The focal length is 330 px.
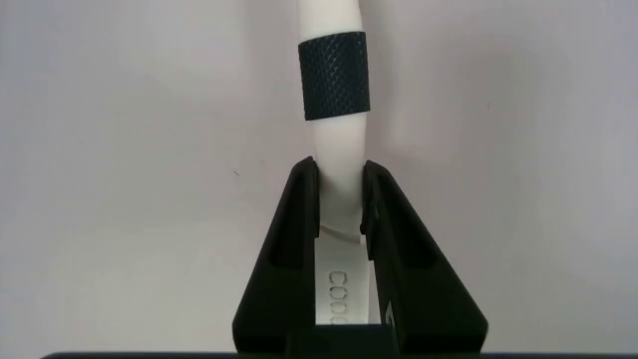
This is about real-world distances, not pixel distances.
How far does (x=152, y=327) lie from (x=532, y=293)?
20.0cm

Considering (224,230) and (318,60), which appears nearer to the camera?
(318,60)

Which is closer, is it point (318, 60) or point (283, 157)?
point (318, 60)

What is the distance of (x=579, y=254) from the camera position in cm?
16.5

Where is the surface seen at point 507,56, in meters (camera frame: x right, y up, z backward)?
(0.086, 0.056, -0.148)

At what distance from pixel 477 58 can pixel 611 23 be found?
61mm

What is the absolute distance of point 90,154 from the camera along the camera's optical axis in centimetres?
15.6

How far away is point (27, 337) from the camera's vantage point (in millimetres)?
172

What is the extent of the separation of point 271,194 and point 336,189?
1.99 inches

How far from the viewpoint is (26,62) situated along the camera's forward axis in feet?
0.489

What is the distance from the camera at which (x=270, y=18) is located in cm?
14.5

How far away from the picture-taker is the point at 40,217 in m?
0.162

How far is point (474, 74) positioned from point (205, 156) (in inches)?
5.13

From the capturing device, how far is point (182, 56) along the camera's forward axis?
14.8 centimetres

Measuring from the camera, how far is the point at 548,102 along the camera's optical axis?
0.498 ft

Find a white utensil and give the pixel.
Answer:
[334, 29]

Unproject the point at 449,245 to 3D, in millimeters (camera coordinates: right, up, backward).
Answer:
(66, -34, -163)
